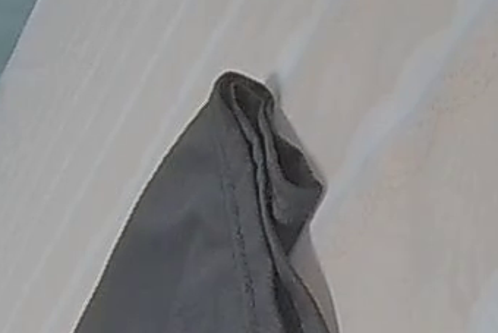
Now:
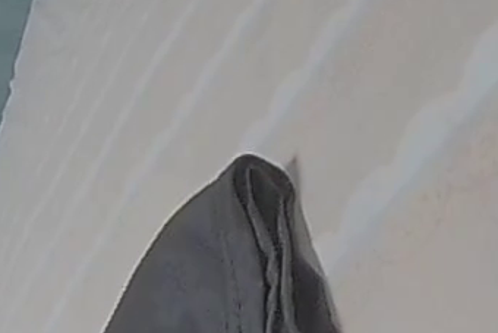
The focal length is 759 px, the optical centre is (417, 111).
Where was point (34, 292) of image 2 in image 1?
out of view
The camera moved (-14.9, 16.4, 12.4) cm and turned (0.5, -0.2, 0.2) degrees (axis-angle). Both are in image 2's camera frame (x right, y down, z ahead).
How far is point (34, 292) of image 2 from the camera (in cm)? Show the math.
Same point in image 1: out of view, so can't triangulate
Depth by eye: about 53.2 cm
